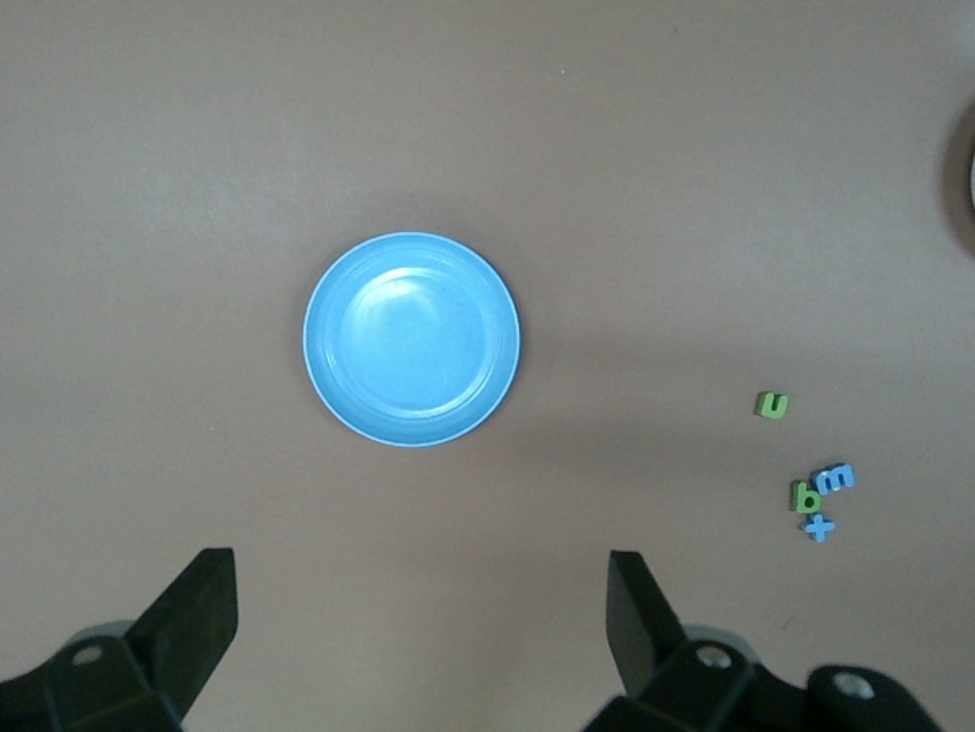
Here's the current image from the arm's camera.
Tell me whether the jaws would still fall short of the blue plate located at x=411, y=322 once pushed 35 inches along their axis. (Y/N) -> N
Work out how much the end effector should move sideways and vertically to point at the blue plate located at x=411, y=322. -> Correction is 1.5 inches to the left and 2.0 inches up.
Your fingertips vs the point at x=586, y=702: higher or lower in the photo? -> In the photo, the fingertips appear higher than the point at x=586, y=702.
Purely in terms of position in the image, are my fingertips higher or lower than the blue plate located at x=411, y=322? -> The fingertips are lower in the image.
